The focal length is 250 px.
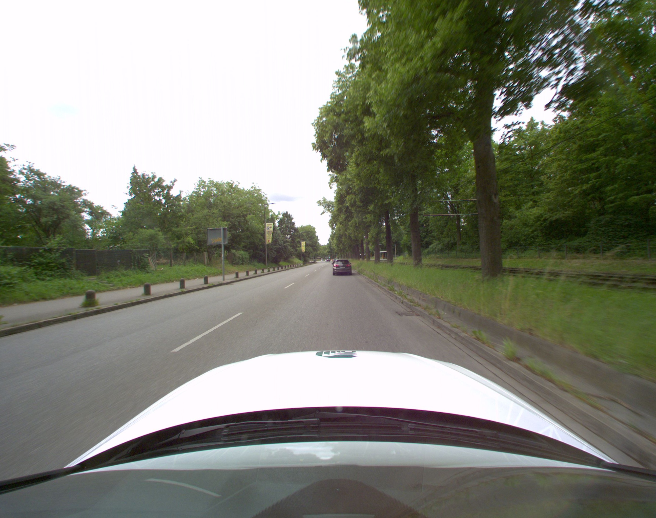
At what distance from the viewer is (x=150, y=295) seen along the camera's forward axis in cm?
1103

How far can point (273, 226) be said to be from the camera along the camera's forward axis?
46126mm

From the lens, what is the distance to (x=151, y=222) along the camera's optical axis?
23.2 m

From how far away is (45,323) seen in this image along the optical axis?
657 cm

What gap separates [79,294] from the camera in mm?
11210

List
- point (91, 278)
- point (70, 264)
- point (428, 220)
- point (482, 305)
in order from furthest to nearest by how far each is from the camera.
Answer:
point (428, 220) > point (91, 278) > point (70, 264) > point (482, 305)

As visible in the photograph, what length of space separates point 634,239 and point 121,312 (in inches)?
1061

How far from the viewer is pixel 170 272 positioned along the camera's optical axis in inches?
733

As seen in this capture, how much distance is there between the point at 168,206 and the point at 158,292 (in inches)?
635

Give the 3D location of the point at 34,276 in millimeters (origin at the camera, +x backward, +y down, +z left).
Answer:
(-10859, 814, 13189)

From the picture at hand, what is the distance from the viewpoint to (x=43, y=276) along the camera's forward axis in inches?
442

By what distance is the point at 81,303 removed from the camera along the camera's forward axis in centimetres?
851

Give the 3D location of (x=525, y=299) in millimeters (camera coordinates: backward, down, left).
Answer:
(-4374, 746, -3444)

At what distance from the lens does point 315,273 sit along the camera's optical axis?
2507 centimetres

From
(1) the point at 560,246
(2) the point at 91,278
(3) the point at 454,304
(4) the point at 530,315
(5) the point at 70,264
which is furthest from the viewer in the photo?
(1) the point at 560,246

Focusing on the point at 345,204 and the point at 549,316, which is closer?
the point at 549,316

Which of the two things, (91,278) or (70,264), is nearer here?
(70,264)

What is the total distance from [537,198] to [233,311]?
31132 mm

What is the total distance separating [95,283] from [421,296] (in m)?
15.8

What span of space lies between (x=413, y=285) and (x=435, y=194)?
4.03 metres

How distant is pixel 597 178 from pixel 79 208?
130 ft

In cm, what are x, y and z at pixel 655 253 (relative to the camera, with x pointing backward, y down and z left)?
(-1419, -26, -1869)

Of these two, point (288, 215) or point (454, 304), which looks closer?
point (454, 304)
